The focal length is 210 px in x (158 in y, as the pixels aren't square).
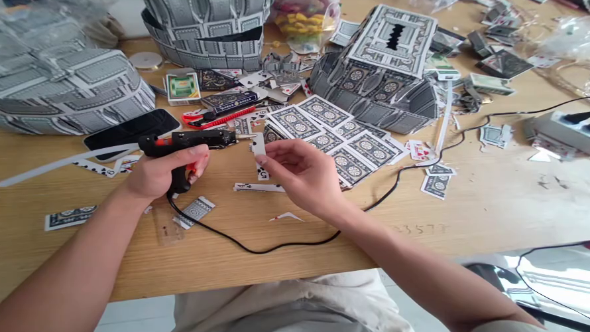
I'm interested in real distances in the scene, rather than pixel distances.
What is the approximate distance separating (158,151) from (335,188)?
0.204m

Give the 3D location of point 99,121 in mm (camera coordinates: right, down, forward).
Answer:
(-317, -95, 296)

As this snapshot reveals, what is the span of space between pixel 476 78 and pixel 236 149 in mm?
593

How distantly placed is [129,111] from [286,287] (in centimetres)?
48.7

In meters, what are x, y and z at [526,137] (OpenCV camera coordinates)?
(0.470, -0.079, 0.497)

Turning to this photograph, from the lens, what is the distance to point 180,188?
255 millimetres

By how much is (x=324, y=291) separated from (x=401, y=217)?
8.43 inches

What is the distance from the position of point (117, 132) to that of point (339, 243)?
1.481 feet

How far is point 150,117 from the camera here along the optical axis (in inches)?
14.51

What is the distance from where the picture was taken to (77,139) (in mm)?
305

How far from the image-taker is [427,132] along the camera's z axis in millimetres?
454

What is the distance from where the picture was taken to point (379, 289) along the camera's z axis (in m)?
0.442

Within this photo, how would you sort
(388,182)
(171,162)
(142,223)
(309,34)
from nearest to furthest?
(171,162)
(142,223)
(388,182)
(309,34)

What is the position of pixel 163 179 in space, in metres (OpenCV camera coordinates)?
(-0.147, 0.020, 0.213)

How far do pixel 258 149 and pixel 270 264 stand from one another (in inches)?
8.27

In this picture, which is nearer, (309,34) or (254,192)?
(254,192)

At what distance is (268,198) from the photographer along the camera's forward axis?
12.76 inches

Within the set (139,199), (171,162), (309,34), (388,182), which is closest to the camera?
(171,162)

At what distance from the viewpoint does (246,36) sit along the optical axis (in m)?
0.470

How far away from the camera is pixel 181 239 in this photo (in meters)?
0.272

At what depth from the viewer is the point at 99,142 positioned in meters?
0.326

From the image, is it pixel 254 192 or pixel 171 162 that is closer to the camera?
pixel 171 162

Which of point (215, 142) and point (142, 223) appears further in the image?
point (142, 223)
